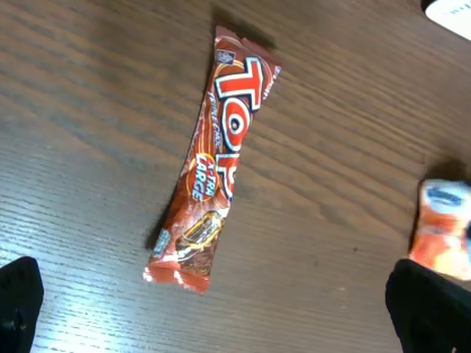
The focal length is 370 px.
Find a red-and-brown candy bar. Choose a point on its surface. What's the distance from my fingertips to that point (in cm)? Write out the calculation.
Where the fingertips would meet: pixel (208, 280), depth ≈ 9.5 cm
Red-and-brown candy bar: pixel (245, 71), depth ≈ 22.4 cm
Ahead = object depth - fingertip depth = 22.4 - 9.5 = 12.9 cm
Right of the fingertips ≈ 2.1 cm
Down from the fingertips ≈ -8.3 cm
Distance = sqrt(ahead^2 + right^2 + down^2) = sqrt(12.9^2 + 2.1^2 + (-8.3)^2) = 15.5 cm
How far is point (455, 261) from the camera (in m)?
0.313
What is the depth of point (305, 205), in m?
0.289
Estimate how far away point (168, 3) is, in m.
0.239
